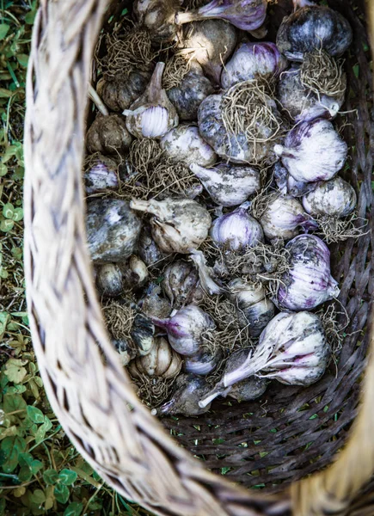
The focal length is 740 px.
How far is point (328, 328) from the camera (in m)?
0.587
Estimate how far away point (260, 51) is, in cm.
59.1
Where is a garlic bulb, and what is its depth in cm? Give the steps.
Position in the image: (283, 354)
Opposite edges: (199, 402), (324, 334)
Size in pixels = √((324 - 199)² + (402 - 334)²) = 142 px
Real size ≈ 11.0 cm
Depth = focal length × real size / size in pixels = 740 × 11.0 / 142 = 57.3 cm
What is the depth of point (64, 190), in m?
0.446
